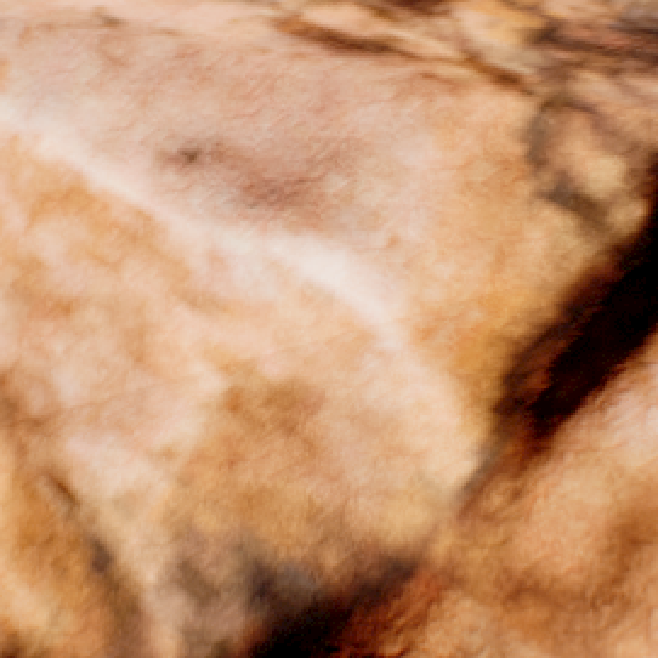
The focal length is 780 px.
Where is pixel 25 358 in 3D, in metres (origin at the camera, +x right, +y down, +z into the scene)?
(-1.31, 0.10, 3.39)

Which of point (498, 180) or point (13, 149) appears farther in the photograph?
point (13, 149)

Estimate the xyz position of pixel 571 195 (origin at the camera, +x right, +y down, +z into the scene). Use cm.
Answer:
(89, -51, 283)

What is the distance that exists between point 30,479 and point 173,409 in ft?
2.10

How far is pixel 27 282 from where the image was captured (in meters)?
3.38

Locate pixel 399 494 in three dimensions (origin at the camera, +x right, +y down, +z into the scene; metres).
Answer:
(0.21, 0.47, 2.49)

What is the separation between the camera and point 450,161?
9.61 feet

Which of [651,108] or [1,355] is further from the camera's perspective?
[1,355]

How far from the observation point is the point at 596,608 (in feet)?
6.92

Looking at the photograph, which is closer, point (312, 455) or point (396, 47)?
point (312, 455)

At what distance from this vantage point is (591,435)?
7.82 feet

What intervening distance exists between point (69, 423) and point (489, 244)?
6.04ft

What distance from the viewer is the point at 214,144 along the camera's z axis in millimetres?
3156

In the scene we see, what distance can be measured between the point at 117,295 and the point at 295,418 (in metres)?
0.99

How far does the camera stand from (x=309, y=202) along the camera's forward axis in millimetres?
3069

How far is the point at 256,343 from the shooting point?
124 inches

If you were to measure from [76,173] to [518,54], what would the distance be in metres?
1.97

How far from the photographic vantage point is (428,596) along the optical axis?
2303 millimetres

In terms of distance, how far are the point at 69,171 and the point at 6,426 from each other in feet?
3.68

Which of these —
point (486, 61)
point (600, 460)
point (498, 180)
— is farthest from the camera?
point (486, 61)

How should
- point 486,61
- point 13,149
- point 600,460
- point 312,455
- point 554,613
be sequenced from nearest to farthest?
point 554,613 < point 600,460 < point 312,455 < point 486,61 < point 13,149

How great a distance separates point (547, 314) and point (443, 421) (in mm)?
541

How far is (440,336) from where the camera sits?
2.86 m
